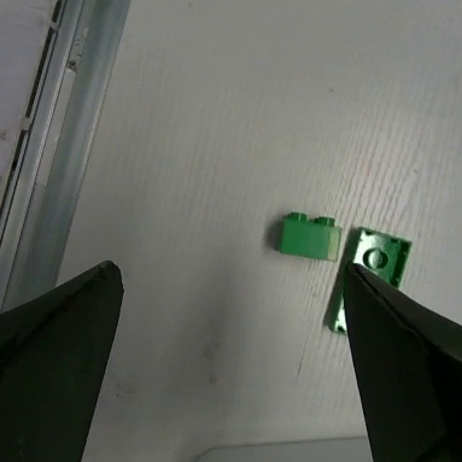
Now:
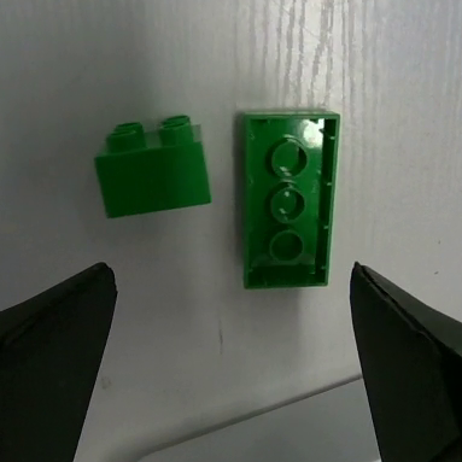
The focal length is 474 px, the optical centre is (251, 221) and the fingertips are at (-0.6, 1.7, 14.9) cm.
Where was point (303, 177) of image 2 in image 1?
[383, 271]
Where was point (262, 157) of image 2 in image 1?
[362, 253]
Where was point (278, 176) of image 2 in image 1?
[368, 267]
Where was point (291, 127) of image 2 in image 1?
[382, 241]
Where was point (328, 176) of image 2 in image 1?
[398, 275]
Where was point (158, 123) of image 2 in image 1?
[313, 217]
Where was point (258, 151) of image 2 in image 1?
[361, 249]
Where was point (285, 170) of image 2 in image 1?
[373, 265]
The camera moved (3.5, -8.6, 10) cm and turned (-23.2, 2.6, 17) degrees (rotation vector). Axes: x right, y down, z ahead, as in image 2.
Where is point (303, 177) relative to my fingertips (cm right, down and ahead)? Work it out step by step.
Match in image 1: (383, 271)
Lens distortion: small
Corrected for the turn = (383, 271) rotated by (23.2, -2.6, -17) degrees = (347, 37)
Shift in y = 37 − 177 = -140 px
Pixels from centre = 37 − 221 = -184 px
Depth = (focal length × move down − pixels from centre × move ahead) ÷ shift = (474 × (-8.6) − (-184) × 10) ÷ (-140) = (-4076.4 − (-1840)) ÷ (-140) = -2236.4 ÷ (-140) = 16.0 cm
Right of the camera = (x − centre x) × depth ÷ focal length = (303 − 251) × 16.0 ÷ 474 = 1.8 cm
Down from the camera = (y − centre y) × depth ÷ focal length = (177 − 221) × 16.0 ÷ 474 = -1.5 cm
Offset = (right, down, depth) − fingertips = (1.8, -1.5, 16.0) − (-0.6, 1.7, 14.9) = (2.4, -3.2, 1.1) cm
Between the fingers? no
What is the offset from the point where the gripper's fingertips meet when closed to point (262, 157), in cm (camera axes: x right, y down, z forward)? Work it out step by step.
Match in image 1: (362, 253)
Lens distortion: small
Corrected for the turn = (362, 253) rotated by (23.2, -2.6, -17) degrees = (322, 24)
Shift in y = 24 − 157 = -133 px
Pixels from centre = 24 − 221 = -197 px
Depth = (focal length × move down − pixels from centre × move ahead) ÷ shift = (474 × (-8.6) − (-197) × 10) ÷ (-133) = (-4076.4 − (-1970)) ÷ (-133) = -2106.4 ÷ (-133) = 15.8 cm
Right of the camera = (x − centre x) × depth ÷ focal length = (262 − 251) × 15.8 ÷ 474 = 0.4 cm
Down from the camera = (y − centre y) × depth ÷ focal length = (157 − 221) × 15.8 ÷ 474 = -2.1 cm
Offset = (right, down, depth) − fingertips = (0.4, -2.1, 15.8) − (-0.6, 1.7, 14.9) = (1.0, -3.8, 0.9) cm
Between the fingers? no
